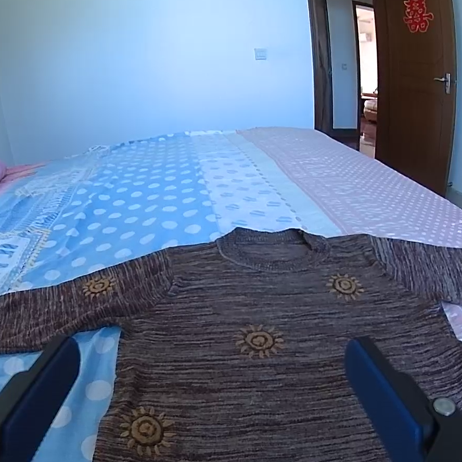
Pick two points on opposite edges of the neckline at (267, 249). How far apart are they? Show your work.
Actual span ≈ 18.3 cm
Edge pixels: (217, 248), (328, 251)
Span in pixels = √((328 − 217)² + (251 − 248)²) = 111 px
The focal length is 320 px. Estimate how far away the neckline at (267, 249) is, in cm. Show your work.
Depth = focal length × actual span / span in pixels = 320 × 18.3 / 111 = 52.8 cm
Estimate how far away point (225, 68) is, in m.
2.112
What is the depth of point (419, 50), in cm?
173.7
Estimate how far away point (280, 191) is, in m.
0.739
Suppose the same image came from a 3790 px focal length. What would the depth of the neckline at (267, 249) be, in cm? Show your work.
Depth = focal length × actual span / span in pixels = 3790 × 18.3 / 111 = 624.8 cm
